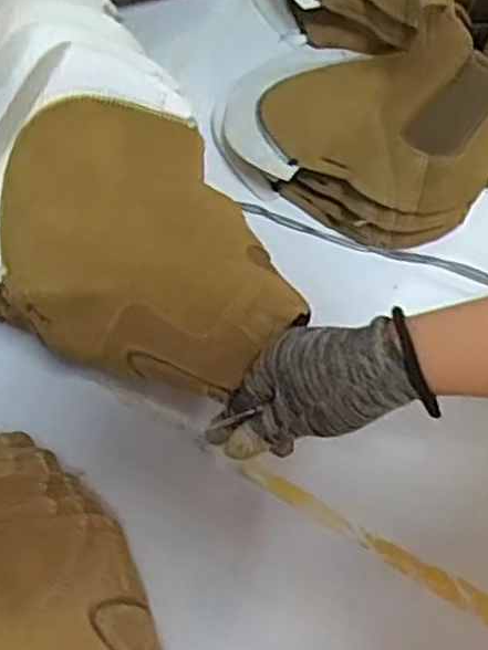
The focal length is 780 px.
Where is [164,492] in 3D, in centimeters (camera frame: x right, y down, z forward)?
(-5.9, 12.4, 58.5)

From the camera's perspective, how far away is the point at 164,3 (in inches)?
32.01

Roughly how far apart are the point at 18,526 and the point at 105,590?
6.0 cm

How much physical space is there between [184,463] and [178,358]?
112mm

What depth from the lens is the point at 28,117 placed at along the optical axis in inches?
19.26

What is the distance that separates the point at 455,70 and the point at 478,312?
8.31 inches

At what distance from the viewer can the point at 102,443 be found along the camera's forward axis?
603mm

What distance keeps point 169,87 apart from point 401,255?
0.241 m

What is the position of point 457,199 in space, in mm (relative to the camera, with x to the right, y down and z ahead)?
(164, -97, 591)

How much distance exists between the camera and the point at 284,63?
77.0 centimetres

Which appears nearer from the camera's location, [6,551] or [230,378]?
[6,551]

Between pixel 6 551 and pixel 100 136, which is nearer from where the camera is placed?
pixel 6 551

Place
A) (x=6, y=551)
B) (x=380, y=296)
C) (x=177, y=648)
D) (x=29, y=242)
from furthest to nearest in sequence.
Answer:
(x=380, y=296)
(x=177, y=648)
(x=29, y=242)
(x=6, y=551)

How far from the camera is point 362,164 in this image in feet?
1.984

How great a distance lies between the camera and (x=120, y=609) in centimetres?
42.7

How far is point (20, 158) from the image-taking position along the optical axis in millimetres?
475

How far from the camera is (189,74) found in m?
0.798

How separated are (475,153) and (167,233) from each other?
23.2 centimetres

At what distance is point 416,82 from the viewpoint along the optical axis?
55.5 cm

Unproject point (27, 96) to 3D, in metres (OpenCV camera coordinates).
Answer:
(-0.134, -0.142, 0.488)

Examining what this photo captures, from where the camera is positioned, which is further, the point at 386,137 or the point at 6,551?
the point at 386,137

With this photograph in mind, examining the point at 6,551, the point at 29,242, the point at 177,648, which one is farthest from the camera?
the point at 177,648

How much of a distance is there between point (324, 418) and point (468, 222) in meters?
0.295
